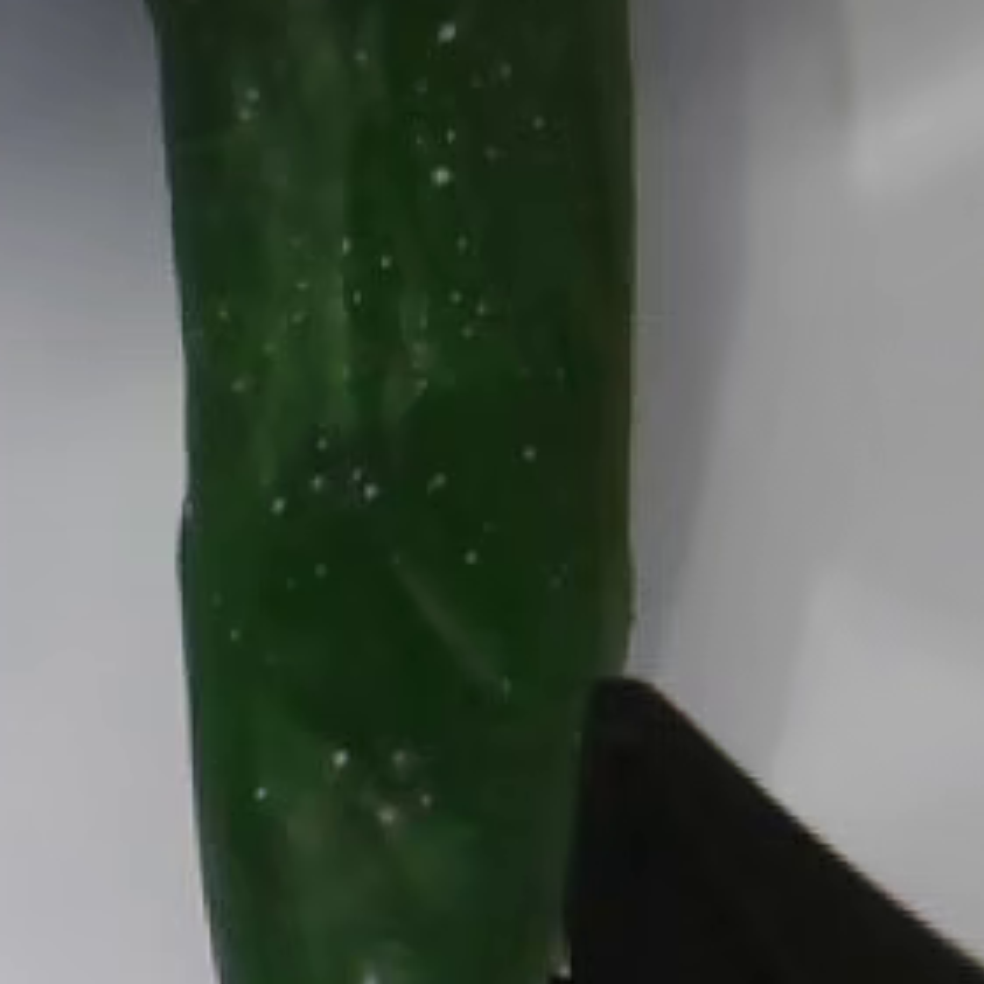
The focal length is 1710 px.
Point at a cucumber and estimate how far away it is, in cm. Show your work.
Pixel: (390, 369)
Edge pixels: (187, 434), (630, 394)
Apparent size = √((630 − 187)² + (434 − 394)²) = 445 px
Physical size ≈ 4.0 cm
Distance from the camera = focal length × physical size ÷ apparent size = 1710 × 4.0 ÷ 445 = 15.4 cm
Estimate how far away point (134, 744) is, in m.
0.194
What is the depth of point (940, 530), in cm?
17.7
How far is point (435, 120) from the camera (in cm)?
14.0
